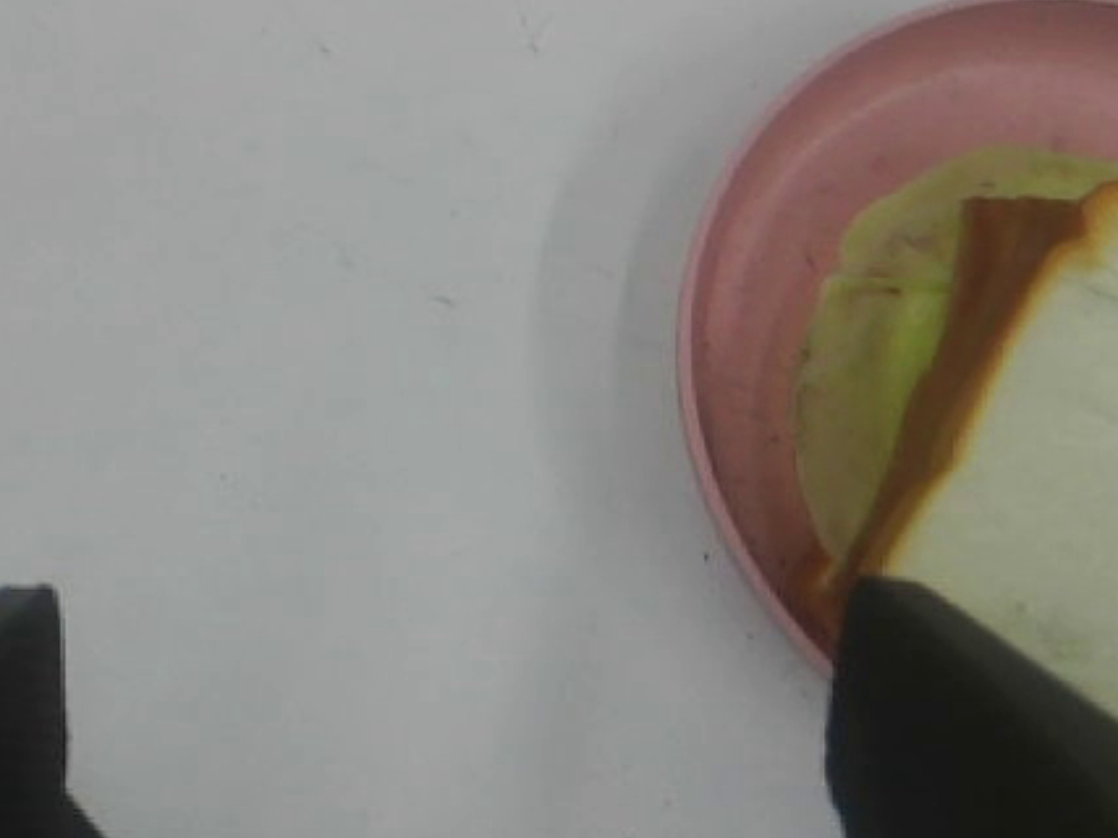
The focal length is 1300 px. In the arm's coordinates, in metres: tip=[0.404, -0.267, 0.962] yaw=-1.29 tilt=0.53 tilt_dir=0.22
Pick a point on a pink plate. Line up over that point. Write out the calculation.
Pink plate: pixel (1106, 74)
Spot straight below the gripper: (396, 602)
Gap right in the picture ≈ 0.191 m
Gap up in the picture ≈ 0.142 m
Picture right, in the arm's axes = (cos(yaw), sin(yaw)) = (cos(-1.29), sin(-1.29)) = (0.277, -0.961)
Picture up, in the arm's axes = (-sin(yaw), cos(yaw)) = (0.961, 0.277)
Move = gap right · picture right + gap up · picture up = 0.191 · (0.277, -0.961) + 0.142 · (0.961, 0.277) = (0.189, -0.144) m
New position = tip + move = (0.404, -0.267) + (0.189, -0.144) = (0.593, -0.411) m
Length of the move = √(0.189² + (-0.144)²) = 0.238 m
Lined up already (within 0.02 m)? 0.238 ≥ 0.02, so no
